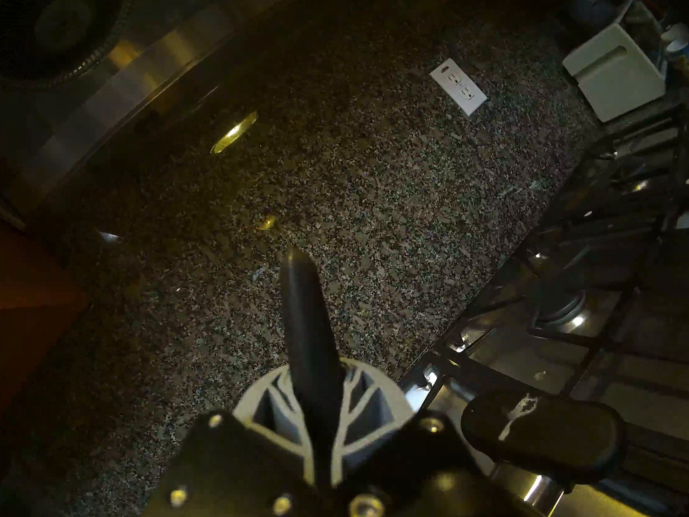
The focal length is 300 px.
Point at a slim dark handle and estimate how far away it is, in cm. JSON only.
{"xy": [315, 366], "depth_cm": 10.2}
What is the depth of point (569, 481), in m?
0.094
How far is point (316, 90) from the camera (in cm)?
50.3
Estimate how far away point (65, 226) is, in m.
0.445
